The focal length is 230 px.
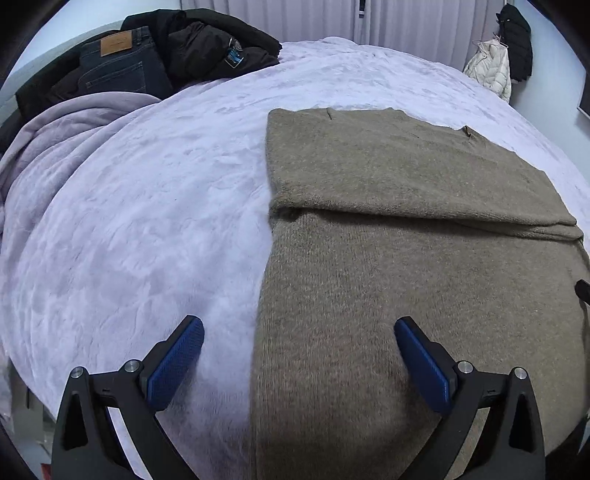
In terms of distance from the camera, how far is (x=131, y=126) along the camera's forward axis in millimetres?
294

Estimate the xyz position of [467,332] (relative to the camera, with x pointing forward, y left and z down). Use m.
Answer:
(0.093, -0.093, 0.044)

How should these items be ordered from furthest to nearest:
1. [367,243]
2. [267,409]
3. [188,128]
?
[188,128] > [367,243] > [267,409]

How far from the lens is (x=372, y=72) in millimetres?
408

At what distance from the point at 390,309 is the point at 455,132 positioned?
0.311 meters

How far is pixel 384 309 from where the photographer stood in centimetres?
10.7

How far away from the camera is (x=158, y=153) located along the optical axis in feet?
0.707

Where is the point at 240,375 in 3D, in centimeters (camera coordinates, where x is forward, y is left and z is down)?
(9.2, 2.6, 5.7)

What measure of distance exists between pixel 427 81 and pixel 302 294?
27.61 inches

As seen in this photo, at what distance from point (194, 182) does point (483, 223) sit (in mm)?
237

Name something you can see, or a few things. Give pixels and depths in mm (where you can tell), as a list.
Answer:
- brown knitted sweater (405, 258): 123 mm
- black jacket (207, 44)
- lilac bed cover (147, 206): 161 mm
- bunched lilac blanket (55, 147)

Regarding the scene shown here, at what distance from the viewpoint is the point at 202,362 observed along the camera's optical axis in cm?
9.4

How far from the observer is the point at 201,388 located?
0.087 meters

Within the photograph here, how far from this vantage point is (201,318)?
0.107 metres

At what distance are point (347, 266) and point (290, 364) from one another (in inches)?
2.35

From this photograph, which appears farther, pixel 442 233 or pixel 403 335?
pixel 442 233

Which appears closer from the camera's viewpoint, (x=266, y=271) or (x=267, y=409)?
(x=267, y=409)

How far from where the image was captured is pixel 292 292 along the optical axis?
0.370 ft
